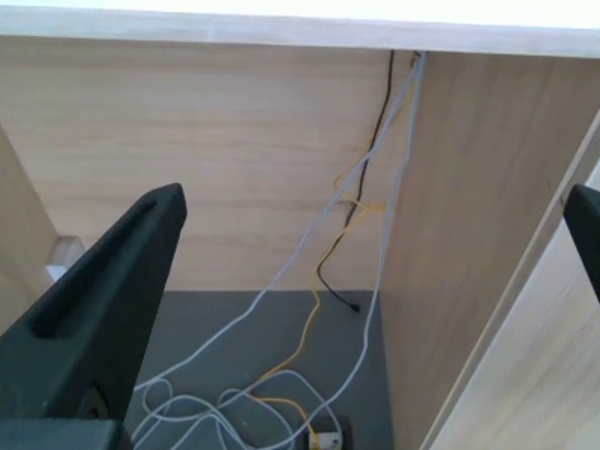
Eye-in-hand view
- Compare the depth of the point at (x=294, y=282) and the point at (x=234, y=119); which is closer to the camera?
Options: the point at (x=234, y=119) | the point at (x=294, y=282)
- the point at (x=234, y=119)
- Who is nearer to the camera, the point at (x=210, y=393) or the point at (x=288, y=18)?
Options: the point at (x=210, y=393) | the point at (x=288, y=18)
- the point at (x=288, y=18)
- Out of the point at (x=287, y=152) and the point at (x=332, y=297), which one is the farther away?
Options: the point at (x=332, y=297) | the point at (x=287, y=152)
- the point at (x=332, y=297)
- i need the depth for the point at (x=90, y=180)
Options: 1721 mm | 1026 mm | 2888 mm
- 1026 mm
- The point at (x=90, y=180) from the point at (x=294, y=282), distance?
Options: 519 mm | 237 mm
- 519 mm
